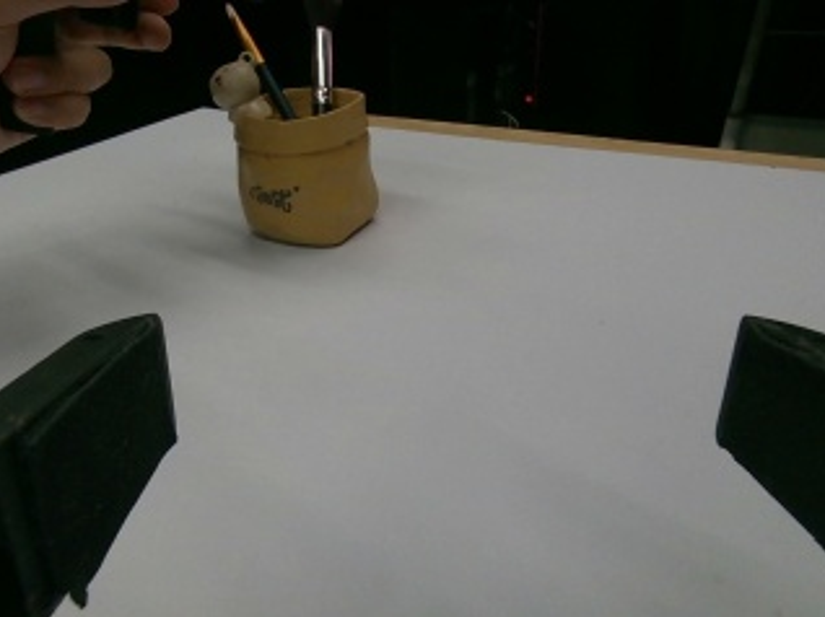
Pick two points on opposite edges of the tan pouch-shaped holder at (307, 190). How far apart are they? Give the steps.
Actual span ≈ 7.6 cm
Edge pixels: (240, 173), (370, 161)
Span in the image = √((370 − 240)² + (173 − 161)²) = 131 px
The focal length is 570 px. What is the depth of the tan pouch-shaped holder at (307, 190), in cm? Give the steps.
Depth = focal length × actual span / span in the image = 570 × 7.6 / 131 = 33.1 cm
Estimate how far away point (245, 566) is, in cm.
16.3
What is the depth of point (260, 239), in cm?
35.3
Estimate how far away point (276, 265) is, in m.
0.321
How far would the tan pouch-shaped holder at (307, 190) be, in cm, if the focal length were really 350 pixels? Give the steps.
Depth = focal length × actual span / span in the image = 350 × 7.6 / 131 = 20.3 cm
